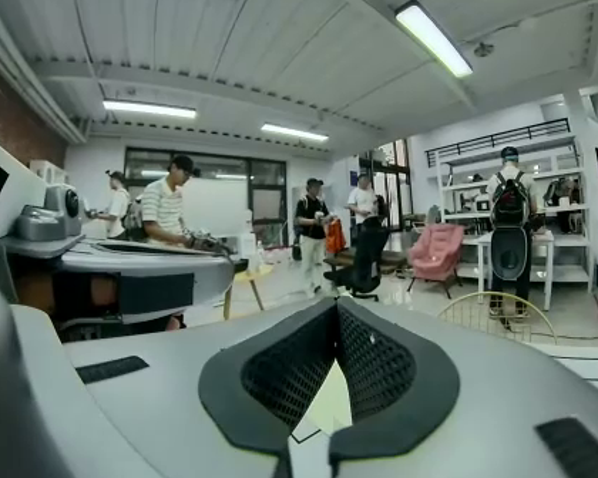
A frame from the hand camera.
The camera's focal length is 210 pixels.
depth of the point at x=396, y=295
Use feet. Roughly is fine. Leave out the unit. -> 8
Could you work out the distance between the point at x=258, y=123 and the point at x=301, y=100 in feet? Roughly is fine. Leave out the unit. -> 4
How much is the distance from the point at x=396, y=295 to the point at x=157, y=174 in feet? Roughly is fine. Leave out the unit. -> 15
